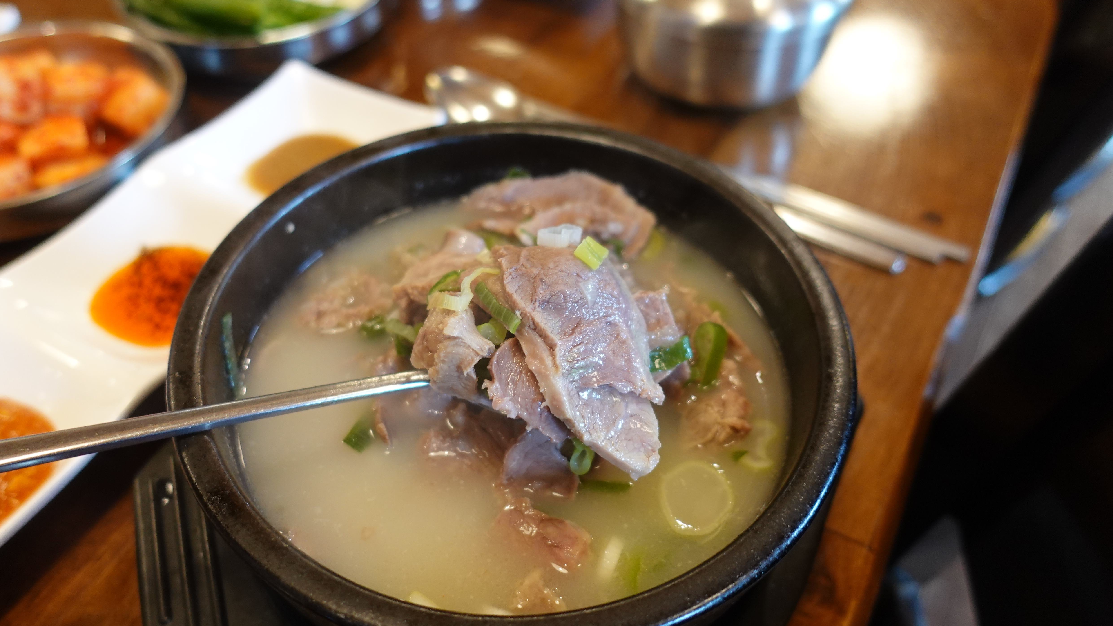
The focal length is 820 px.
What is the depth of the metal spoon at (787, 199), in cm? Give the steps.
Edges: (426, 76), (960, 261)
True size parallel to the image plane ≈ 23.6 cm
Size in pixels = √((960 - 426)² + (261 - 76)²) = 565 px
Depth = focal length × true size / size in pixels = 820 × 23.6 / 565 = 34.3 cm
